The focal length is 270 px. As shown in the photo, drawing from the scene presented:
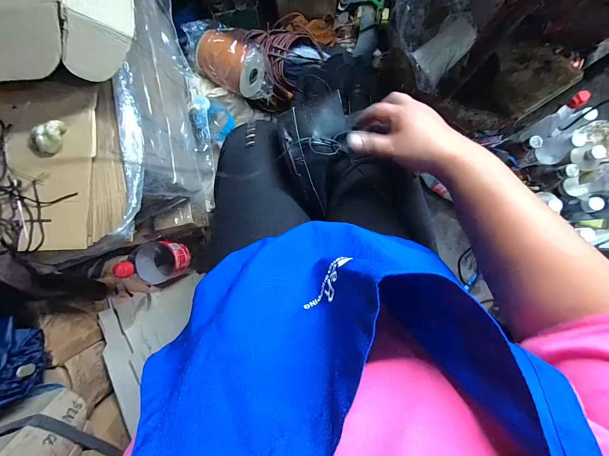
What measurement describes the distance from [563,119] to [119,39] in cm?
87.6

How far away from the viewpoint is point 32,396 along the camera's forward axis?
0.403 meters

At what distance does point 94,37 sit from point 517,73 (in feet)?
2.059

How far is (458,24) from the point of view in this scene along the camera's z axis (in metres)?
0.447

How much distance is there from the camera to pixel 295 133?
0.341 metres

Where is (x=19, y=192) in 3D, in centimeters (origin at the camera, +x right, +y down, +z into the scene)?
(-35.7, -4.5, 33.6)

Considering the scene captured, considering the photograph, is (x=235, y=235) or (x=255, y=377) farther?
(x=235, y=235)

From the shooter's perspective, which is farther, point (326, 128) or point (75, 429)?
point (75, 429)

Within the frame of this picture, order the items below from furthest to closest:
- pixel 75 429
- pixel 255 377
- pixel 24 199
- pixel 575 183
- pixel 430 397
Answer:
pixel 575 183 > pixel 75 429 > pixel 24 199 > pixel 255 377 > pixel 430 397

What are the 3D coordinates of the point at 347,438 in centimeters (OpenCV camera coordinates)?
(2.1, 10.4, 13.2)

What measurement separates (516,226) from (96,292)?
0.636 m

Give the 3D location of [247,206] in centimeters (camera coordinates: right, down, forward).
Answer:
(-7.9, -3.0, 37.1)

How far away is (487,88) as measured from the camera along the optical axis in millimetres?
476

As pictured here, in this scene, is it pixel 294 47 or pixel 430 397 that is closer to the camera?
pixel 430 397

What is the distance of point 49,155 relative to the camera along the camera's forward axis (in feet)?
1.127

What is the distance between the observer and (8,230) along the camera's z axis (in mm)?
329

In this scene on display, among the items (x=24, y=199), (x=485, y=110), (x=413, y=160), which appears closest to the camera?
(x=413, y=160)

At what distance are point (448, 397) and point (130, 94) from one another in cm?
50.0

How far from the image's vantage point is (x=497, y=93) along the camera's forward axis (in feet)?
1.578

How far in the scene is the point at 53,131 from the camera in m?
0.333

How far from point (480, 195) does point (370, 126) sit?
0.567 ft

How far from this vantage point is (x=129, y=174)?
38.7 centimetres

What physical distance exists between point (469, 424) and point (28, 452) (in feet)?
1.729
